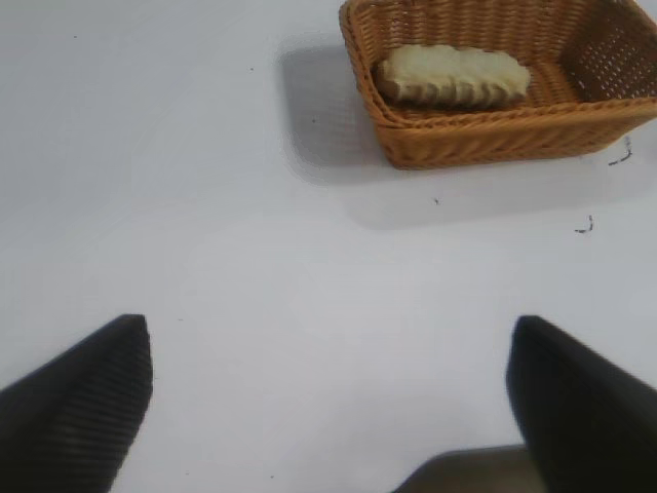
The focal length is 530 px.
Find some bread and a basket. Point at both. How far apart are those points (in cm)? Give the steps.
Bread: at (453, 77), depth ≈ 44.3 cm
Basket: at (493, 144), depth ≈ 40.8 cm
Difference in the image plane ≈ 6.5 cm
Depth difference = 44.3 − 40.8 = 3.5 cm
Distance = √(difference in the image plane² + depth difference²) = √(6.5² + 3.5²) = 7.4 cm
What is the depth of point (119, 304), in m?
0.365
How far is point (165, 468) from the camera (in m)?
0.303
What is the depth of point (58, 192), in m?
0.420
